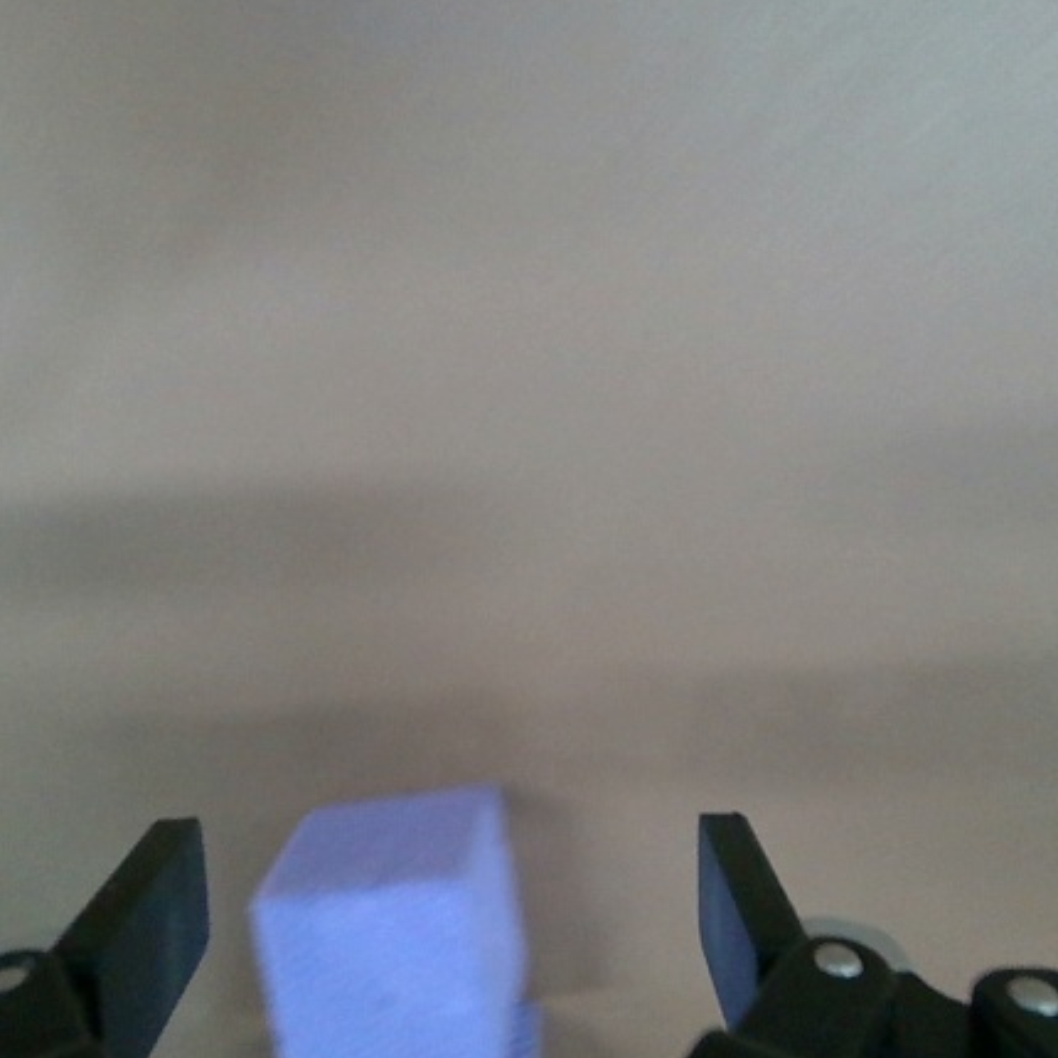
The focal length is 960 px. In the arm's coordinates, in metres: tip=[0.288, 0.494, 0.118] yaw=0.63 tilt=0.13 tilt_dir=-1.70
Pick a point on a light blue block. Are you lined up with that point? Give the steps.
Light blue block: pixel (389, 918)
Going straight down, the gripper lands at: (512, 615)
Error right in the image ≈ -0.022 m
Error up in the image ≈ -0.048 m
Image right, in the arm's axes = (cos(yaw), sin(yaw)) = (cos(0.63), sin(0.63)) = (0.808, 0.589)
Image up, in the arm's axes = (-sin(yaw), cos(yaw)) = (-0.589, 0.808)
Move = error right × image right + error up × image up = -0.022 × (0.808, 0.589) + (-0.048) × (-0.589, 0.808) = (0.010, -0.052) m
New position = tip + move = (0.288, 0.494) + (0.010, -0.052) = (0.298, 0.442) m
Distance to move = √(0.010² + (-0.052)²) = 0.053 m
Lined up (within 0.02 m)? 0.053 ≥ 0.02, so no
